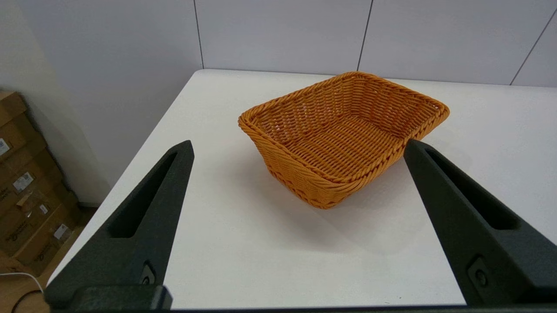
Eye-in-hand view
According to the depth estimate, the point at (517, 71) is 29in from the camera.
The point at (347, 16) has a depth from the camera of 25in.
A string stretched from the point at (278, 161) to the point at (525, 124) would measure 23in.
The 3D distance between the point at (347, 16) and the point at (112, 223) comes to 27in.
